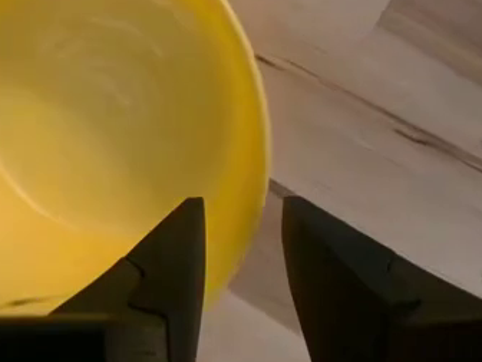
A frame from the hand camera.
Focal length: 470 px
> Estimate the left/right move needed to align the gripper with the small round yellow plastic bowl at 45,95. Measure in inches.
left: 2.6
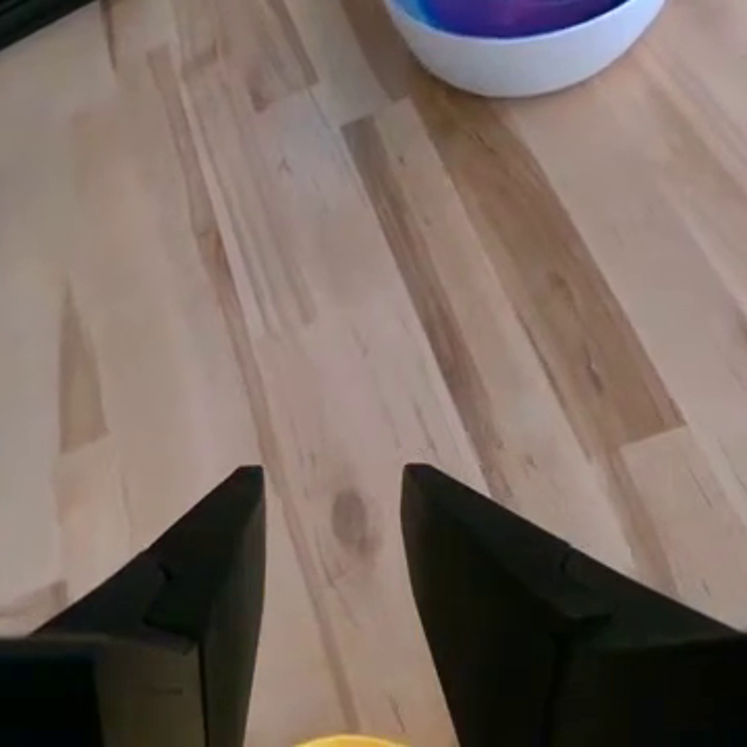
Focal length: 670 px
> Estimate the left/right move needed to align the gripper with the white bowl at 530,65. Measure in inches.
right: 4.4
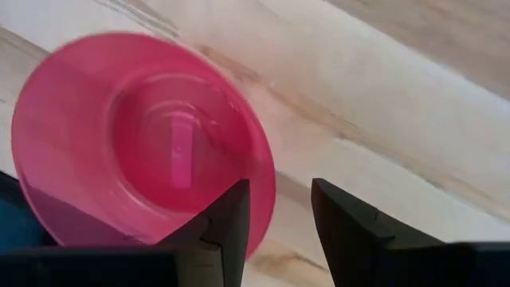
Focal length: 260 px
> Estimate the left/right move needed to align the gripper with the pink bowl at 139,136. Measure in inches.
left: 3.4
